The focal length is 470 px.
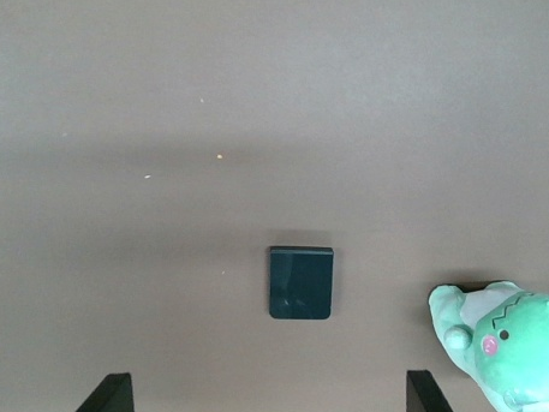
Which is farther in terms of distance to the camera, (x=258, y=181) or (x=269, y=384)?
(x=269, y=384)

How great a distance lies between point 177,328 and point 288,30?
36.0cm

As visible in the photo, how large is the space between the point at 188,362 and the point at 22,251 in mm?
230

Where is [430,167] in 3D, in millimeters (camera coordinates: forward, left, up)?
(504, -172, 42)

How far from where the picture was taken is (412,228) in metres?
0.519

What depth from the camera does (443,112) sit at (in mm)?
491

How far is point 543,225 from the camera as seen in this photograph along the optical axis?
51.0 centimetres

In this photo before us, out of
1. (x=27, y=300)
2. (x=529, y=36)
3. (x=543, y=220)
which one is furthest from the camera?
(x=27, y=300)

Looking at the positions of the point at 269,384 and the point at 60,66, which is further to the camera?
the point at 269,384

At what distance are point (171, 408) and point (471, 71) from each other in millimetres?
528

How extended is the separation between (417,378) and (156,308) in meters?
0.447

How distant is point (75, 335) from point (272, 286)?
246mm

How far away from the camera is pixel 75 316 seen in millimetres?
559

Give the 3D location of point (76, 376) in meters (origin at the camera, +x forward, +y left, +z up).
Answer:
(0.575, 0.241, -0.208)

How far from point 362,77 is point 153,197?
0.263m

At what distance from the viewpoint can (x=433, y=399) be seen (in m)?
0.124

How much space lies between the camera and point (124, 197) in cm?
52.7

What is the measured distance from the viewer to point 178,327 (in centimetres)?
55.6

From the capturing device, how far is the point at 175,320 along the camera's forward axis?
554mm

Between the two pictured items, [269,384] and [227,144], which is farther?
[269,384]

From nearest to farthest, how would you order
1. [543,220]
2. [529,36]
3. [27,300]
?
[529,36], [543,220], [27,300]

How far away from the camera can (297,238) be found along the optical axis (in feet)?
1.733

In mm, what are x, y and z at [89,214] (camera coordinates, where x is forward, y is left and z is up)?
(533, 207, -10)
